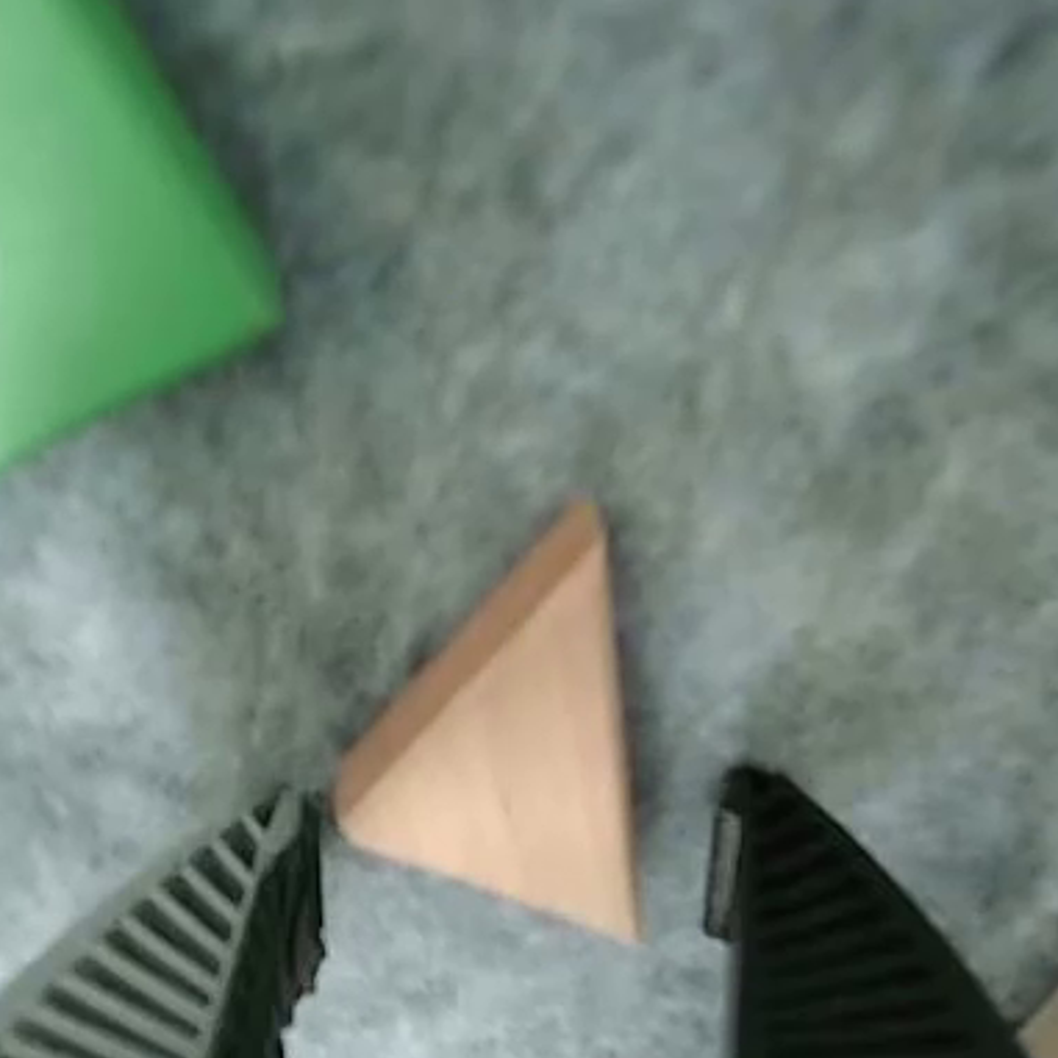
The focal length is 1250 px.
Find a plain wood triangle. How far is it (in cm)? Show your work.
Pixel: (509, 717)
Endpoints: (362, 738), (623, 720)
Apparent size = sqrt((623 - 362)^2 + (738 - 720)^2) = 262 px
True size: about 2.3 cm
Distance = focal length * true size / apparent size = 1250 * 2.3 / 262 = 11.0 cm
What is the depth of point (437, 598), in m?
0.100
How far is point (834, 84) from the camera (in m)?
0.076
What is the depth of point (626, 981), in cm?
13.7
